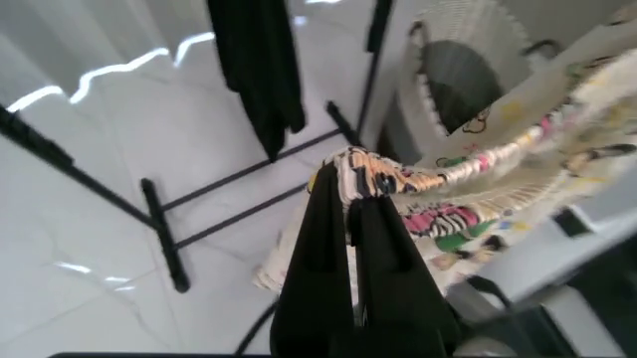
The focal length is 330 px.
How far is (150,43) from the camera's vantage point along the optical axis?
1.265 metres

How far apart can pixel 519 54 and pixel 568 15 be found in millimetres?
750

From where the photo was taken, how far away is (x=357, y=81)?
1316 mm

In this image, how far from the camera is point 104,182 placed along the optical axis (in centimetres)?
109.3

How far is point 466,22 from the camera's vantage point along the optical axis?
949mm

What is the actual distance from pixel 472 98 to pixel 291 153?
24.95 inches

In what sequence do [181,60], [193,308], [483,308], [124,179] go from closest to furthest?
1. [483,308]
2. [193,308]
3. [124,179]
4. [181,60]

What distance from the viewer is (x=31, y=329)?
2.941 ft

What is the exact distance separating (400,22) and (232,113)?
0.874 m

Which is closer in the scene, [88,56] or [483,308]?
[483,308]

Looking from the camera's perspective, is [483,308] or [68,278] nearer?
[483,308]

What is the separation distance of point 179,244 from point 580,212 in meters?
1.239

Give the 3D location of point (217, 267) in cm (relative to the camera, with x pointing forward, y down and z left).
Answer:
(98.9, 26.3, 29.9)

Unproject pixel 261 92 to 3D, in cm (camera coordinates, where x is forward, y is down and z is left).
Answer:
(60.9, -16.6, 10.2)

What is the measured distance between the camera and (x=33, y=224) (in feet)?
3.356

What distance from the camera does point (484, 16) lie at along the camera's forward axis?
910 mm

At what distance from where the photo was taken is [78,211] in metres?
1.047

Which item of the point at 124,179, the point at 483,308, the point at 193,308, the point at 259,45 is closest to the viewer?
the point at 259,45

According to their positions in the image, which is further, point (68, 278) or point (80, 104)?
point (80, 104)

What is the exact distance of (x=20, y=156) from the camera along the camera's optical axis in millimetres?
1119

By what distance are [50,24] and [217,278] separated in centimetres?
99.8

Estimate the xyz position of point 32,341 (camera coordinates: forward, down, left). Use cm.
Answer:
(88.4, 44.1, 77.7)

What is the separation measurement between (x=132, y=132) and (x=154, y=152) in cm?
12.8
